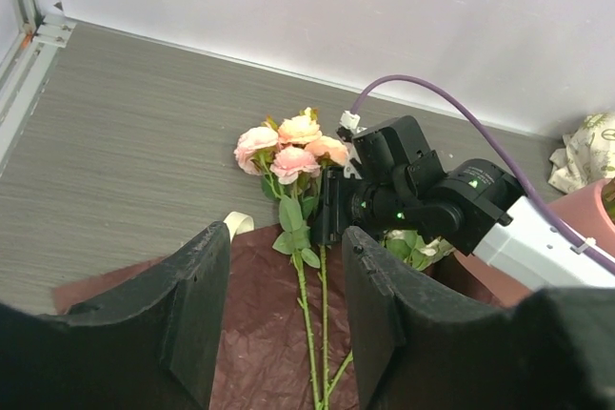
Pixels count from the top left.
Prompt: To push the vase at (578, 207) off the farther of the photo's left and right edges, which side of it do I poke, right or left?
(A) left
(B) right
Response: B

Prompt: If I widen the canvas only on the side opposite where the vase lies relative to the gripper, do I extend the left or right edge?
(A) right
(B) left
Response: B

